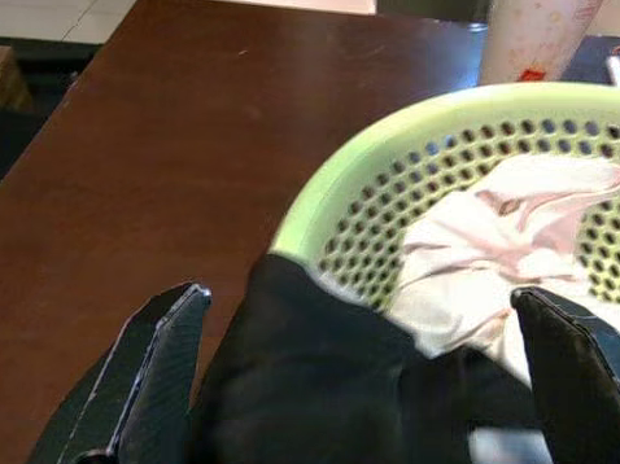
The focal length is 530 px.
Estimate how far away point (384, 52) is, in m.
0.50
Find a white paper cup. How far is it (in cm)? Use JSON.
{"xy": [548, 3], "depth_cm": 34.6}
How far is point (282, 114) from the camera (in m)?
0.43
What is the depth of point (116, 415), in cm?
6.9
